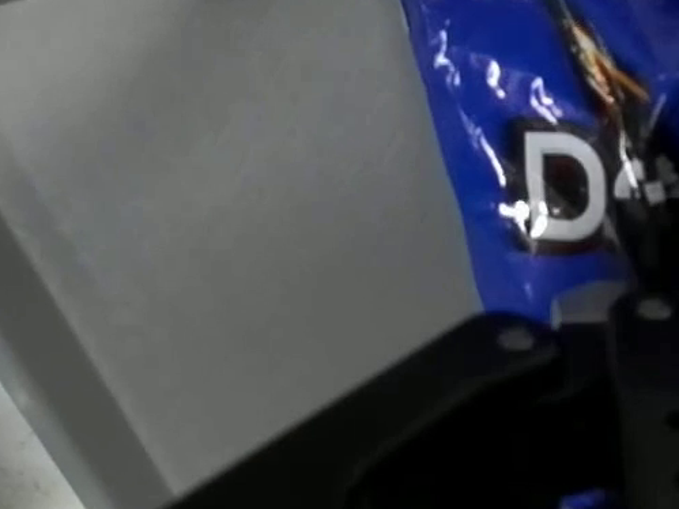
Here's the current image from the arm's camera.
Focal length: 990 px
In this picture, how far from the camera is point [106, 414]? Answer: In camera coordinates, point [106, 414] has a depth of 33.2 cm.
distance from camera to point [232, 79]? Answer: Point [232, 79] sits 24.5 cm from the camera.
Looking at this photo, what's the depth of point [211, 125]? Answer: The z-distance from the camera to point [211, 125] is 25.6 cm.
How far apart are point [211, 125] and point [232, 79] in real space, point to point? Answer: In the real scene, point [211, 125] and point [232, 79] are separated by 1.6 cm, point to point.
